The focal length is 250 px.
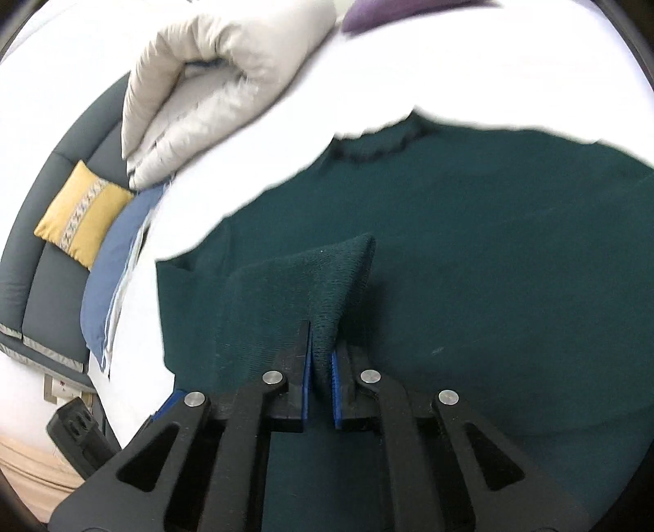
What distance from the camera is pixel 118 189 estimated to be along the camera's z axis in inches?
35.20

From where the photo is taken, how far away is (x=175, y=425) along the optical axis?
0.052 metres

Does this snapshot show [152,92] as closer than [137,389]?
No

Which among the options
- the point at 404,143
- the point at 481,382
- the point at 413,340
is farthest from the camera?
the point at 404,143

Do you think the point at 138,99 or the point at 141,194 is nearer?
the point at 138,99

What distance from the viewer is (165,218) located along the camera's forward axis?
22.26 inches

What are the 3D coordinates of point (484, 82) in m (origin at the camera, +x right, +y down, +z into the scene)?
(0.187, -0.202, 0.182)

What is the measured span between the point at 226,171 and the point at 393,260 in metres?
0.378

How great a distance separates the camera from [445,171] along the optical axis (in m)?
0.165

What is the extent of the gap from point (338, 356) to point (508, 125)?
23.5cm

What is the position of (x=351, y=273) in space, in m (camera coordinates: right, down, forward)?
(0.016, 0.006, 0.126)

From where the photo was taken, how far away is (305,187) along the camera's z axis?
25.0 cm

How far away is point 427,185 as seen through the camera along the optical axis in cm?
16.9

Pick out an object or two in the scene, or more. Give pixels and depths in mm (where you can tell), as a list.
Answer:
- sleeve cuff [331, 287]
- blue pillow [119, 254]: 678 mm
- yellow cushion [82, 213]
- grey sofa [41, 287]

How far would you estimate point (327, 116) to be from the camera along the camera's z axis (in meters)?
0.308

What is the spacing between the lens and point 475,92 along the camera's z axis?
0.185m

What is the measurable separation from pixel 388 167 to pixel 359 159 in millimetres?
36

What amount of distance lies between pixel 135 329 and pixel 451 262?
566 mm
